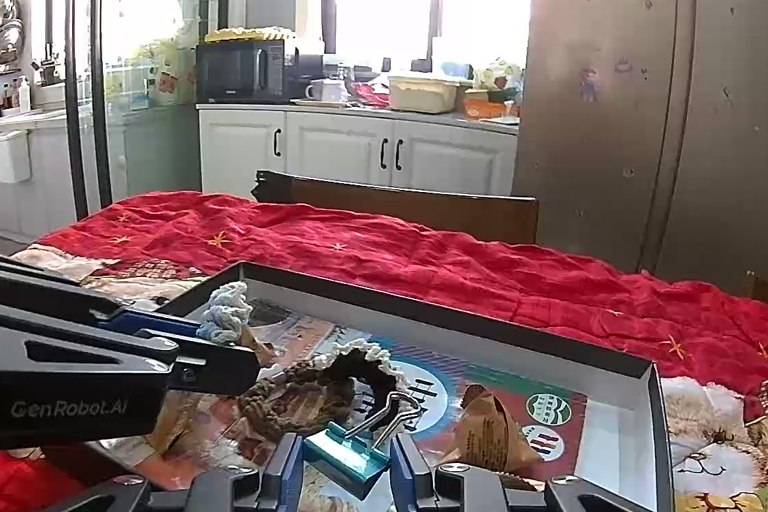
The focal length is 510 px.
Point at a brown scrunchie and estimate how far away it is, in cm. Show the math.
Location: (273, 403)
Endpoints: (250, 422), (379, 367)
Span in pixels = sqrt((379 - 250)**2 + (422 - 367)**2) = 140 px
Physical span ~ 7.2 cm
Distance from the camera = focal length * physical span / span in pixels = 510 * 7.2 / 140 = 26.2 cm
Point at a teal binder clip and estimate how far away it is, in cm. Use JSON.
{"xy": [344, 455], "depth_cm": 14.3}
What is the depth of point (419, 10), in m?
1.87
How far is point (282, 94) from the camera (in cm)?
183.5
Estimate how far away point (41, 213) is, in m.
2.43
